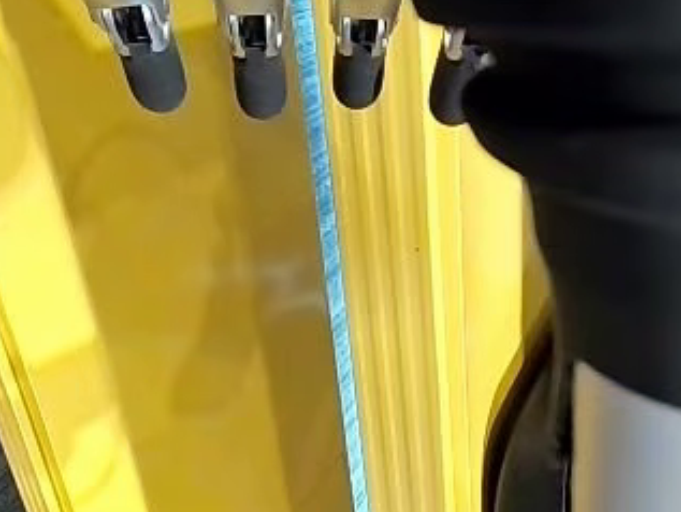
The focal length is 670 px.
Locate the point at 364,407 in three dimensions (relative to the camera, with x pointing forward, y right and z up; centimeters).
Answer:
(29.1, 1.0, -6.5)

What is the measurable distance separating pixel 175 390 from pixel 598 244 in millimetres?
600

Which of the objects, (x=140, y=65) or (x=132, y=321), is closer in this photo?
(x=140, y=65)

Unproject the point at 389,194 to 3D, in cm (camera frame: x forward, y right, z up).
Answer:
(24.4, 1.7, 2.2)

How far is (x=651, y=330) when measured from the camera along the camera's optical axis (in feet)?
0.208

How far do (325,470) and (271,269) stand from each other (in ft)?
1.001

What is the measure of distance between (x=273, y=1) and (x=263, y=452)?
0.668 meters

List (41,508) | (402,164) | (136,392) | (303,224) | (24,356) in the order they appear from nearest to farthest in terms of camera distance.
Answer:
1. (402,164)
2. (24,356)
3. (41,508)
4. (136,392)
5. (303,224)

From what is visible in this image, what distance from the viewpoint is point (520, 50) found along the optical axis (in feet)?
0.194

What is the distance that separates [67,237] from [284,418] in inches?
14.71

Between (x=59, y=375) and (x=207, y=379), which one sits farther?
(x=207, y=379)

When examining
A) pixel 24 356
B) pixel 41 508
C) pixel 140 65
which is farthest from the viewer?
pixel 41 508

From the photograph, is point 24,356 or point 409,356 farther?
point 24,356

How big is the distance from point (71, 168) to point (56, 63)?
0.077 meters

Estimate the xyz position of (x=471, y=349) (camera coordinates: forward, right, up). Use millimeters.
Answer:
(287, 54, -39)

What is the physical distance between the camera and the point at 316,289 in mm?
816

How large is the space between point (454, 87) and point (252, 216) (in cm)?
54.6

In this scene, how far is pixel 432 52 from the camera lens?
8.61 inches

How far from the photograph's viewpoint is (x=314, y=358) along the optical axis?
0.827m

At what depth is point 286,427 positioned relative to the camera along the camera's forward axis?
789 mm

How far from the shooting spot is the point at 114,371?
55.7cm

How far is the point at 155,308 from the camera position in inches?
23.16

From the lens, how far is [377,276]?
0.261 metres
